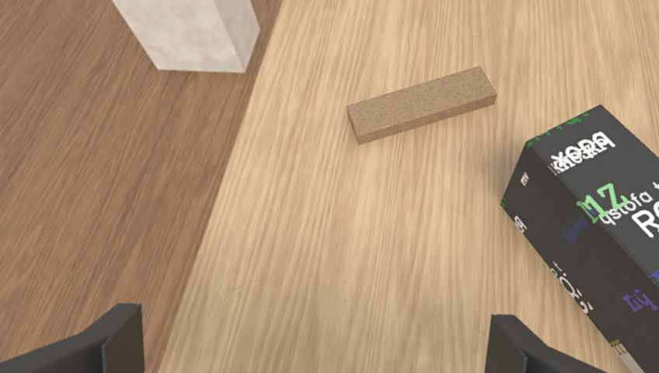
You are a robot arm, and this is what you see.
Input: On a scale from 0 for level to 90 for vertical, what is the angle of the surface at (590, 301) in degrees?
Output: 90 deg
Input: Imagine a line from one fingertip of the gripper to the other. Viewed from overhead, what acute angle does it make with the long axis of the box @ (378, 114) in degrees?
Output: 16 deg
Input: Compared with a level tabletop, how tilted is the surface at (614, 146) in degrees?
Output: 0 deg
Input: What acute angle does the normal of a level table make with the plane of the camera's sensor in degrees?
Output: 60 deg
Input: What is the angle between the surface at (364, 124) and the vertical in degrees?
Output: 90 deg
